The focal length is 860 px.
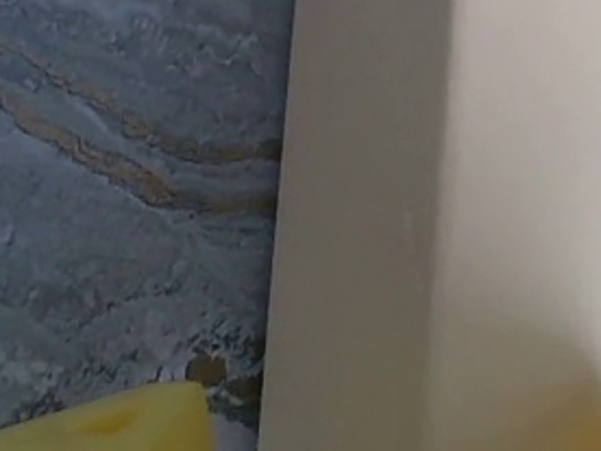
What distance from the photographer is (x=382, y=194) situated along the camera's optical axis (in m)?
0.09

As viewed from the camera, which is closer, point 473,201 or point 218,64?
point 473,201

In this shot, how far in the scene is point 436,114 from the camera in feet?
0.27

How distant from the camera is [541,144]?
0.283 ft

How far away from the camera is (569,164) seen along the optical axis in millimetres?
88

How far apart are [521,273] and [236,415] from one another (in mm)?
51

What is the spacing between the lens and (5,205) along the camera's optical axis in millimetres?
104

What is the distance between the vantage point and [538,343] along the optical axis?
0.09 m

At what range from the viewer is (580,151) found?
0.09 metres

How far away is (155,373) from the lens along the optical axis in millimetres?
116

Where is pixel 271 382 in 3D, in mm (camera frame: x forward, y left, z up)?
(115, 3, -20)

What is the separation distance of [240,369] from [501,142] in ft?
0.18

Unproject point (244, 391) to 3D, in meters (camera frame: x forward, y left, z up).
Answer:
(0.122, 0.007, -0.022)

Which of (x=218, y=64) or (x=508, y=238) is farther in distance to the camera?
(x=218, y=64)

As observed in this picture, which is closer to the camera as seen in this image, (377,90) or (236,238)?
(377,90)

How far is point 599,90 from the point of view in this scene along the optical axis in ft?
0.29

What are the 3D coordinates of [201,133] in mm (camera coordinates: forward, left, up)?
(114, 13, 12)

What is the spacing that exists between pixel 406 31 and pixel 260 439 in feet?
0.19

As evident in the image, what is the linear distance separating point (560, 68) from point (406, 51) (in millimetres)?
16

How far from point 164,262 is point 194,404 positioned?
0.086ft
